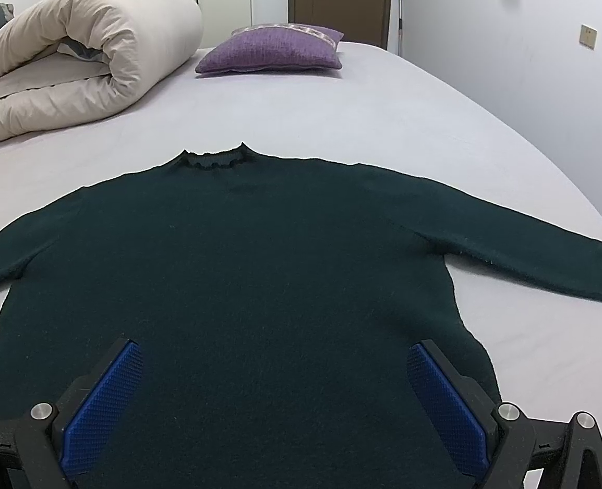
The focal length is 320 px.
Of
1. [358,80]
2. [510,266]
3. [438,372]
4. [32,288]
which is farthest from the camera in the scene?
[358,80]

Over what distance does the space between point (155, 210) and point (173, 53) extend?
2.272 ft

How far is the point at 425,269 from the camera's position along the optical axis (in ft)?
1.128

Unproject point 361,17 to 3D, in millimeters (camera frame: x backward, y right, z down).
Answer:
(-2433, 599, -2086)

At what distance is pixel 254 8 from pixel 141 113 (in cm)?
195.9

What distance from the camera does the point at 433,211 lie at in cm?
41.3

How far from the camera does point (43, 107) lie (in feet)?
1.936

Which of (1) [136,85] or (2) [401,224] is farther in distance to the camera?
(1) [136,85]

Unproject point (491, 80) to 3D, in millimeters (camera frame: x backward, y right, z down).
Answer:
(-1443, 1097, -934)

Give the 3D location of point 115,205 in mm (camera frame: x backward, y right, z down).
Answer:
(-383, -247, -55)

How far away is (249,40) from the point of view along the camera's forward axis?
83.4 cm

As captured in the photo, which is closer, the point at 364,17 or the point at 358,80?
the point at 358,80

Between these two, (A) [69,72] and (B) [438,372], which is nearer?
(B) [438,372]

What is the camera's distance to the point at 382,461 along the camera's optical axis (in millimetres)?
196

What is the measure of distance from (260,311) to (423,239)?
8.52 inches

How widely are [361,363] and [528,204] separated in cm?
44.7

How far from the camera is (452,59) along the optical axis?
1783mm

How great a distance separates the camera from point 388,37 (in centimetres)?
257.7

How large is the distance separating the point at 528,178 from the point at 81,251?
2.541 feet

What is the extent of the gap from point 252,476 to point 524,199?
579 mm

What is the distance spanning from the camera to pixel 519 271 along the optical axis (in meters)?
0.347

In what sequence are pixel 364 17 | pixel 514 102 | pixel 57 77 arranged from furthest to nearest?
pixel 364 17 > pixel 514 102 > pixel 57 77

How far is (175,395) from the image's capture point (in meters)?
0.220
